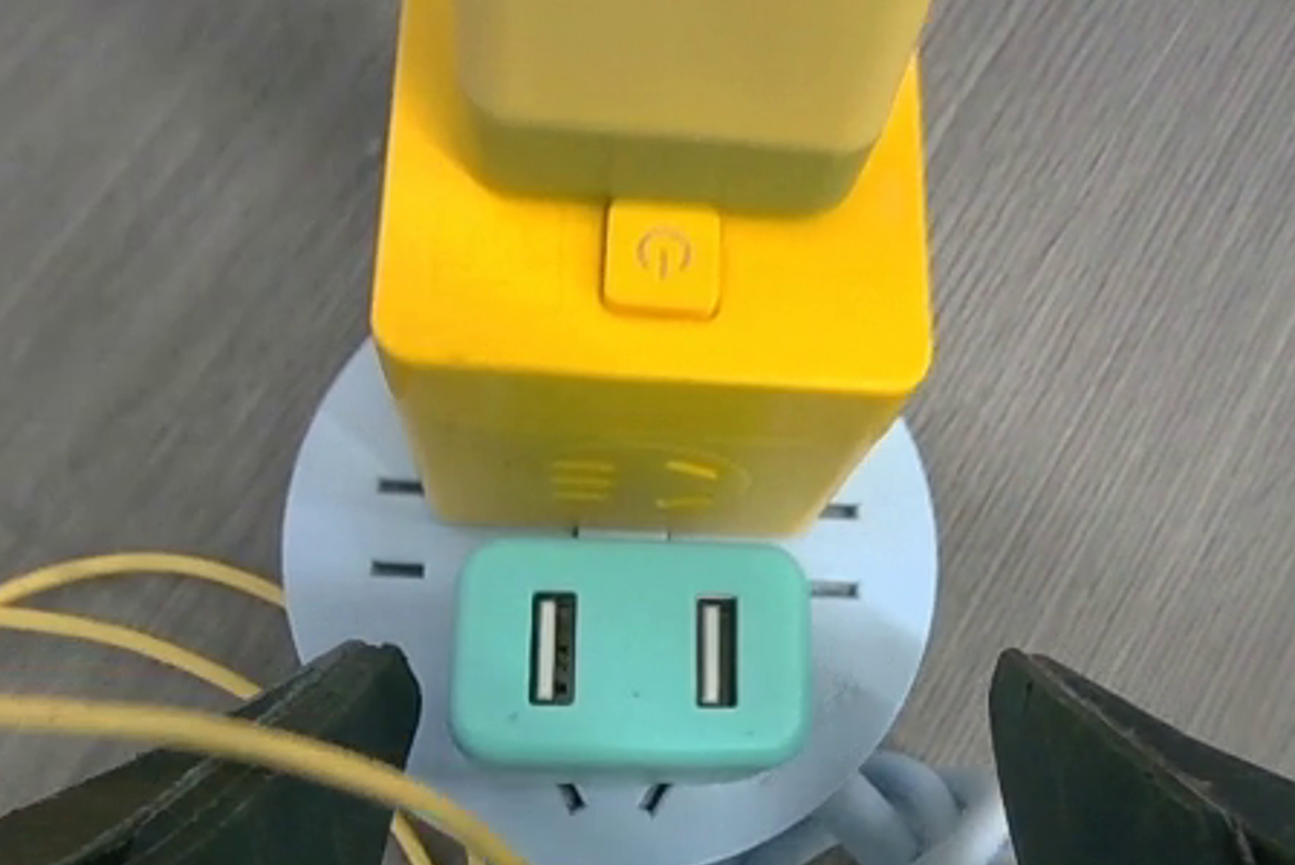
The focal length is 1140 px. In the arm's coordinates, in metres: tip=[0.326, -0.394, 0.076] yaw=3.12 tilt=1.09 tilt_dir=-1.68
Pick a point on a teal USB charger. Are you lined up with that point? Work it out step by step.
Teal USB charger: at (614, 661)
Spot straight below the gripper: (697, 677)
Gap right in the picture ≈ -0.013 m
Gap up in the picture ≈ 0.000 m
Picture right, in the arm's axes = (cos(yaw), sin(yaw)) = (cos(3.12), sin(3.12)) = (-1.000, 0.022)
Picture up, in the arm's axes = (-sin(yaw), cos(yaw)) = (-0.022, -1.000)
Move = gap right × picture right + gap up × picture up = -0.013 × (-1.000, 0.022) + 0.000 × (-0.022, -1.000) = (0.013, 0.000) m
New position = tip + move = (0.326, -0.394) + (0.013, 0.000) = (0.339, -0.394) m
Distance to move = √(0.013² + 0.000²) = 0.013 m
Lined up (within 0.02 m)? 0.013 < 0.02, so yes
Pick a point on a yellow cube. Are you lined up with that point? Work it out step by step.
Yellow cube: at (640, 365)
Spot straight below the gripper: (697, 677)
Gap right in the picture ≈ -0.013 m
Gap up in the picture ≈ 0.028 m
Picture right, in the arm's axes = (cos(yaw), sin(yaw)) = (cos(3.12), sin(3.12)) = (-1.000, 0.022)
Picture up, in the arm's axes = (-sin(yaw), cos(yaw)) = (-0.022, -1.000)
Move = gap right × picture right + gap up × picture up = -0.013 × (-1.000, 0.022) + 0.028 × (-0.022, -1.000) = (0.012, -0.028) m
New position = tip + move = (0.326, -0.394) + (0.012, -0.028) = (0.338, -0.422) m
Distance to move = √(0.012² + (-0.028)²) = 0.030 m
Lined up (within 0.02 m)? 0.030 ≥ 0.02, so no
